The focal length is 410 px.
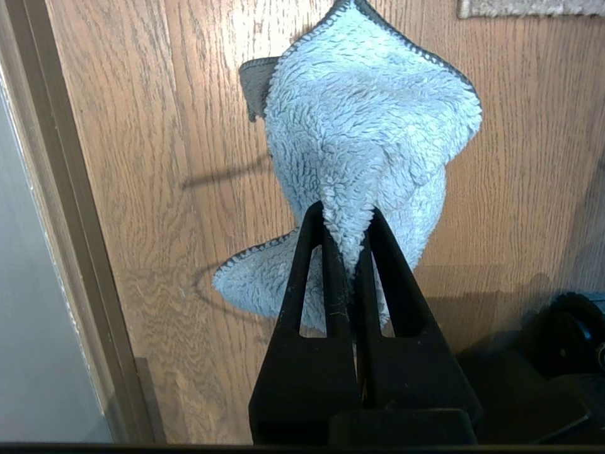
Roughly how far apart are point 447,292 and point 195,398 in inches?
16.24

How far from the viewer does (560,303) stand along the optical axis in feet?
1.731

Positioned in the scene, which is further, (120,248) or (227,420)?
(227,420)

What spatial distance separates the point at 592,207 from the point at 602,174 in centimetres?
4.1

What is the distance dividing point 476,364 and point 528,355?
9.0cm

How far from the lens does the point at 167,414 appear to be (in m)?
0.651

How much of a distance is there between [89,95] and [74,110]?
1.00 inches

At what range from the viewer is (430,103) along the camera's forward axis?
13.7 centimetres

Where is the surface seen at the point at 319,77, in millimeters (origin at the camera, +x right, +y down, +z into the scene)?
(6, -51, 140)

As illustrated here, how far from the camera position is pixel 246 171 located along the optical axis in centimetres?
48.6

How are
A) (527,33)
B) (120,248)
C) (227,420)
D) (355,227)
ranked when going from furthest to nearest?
(227,420), (120,248), (527,33), (355,227)

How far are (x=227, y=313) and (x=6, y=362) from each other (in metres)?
0.253

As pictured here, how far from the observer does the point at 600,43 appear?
0.423 metres

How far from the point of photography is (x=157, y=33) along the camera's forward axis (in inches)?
16.83

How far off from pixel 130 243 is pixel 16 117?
7.53 inches

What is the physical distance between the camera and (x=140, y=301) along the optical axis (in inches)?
22.11

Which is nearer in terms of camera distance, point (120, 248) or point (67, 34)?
point (67, 34)

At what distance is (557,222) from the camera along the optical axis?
1.659 feet

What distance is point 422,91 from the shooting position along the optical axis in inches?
5.54

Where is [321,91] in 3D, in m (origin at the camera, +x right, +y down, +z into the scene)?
(0.007, -0.045, 0.136)

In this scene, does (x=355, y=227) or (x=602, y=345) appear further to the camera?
(x=602, y=345)

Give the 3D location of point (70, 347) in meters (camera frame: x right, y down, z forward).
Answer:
(-0.271, 0.141, 0.479)

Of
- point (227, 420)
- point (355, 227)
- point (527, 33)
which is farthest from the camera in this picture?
point (227, 420)
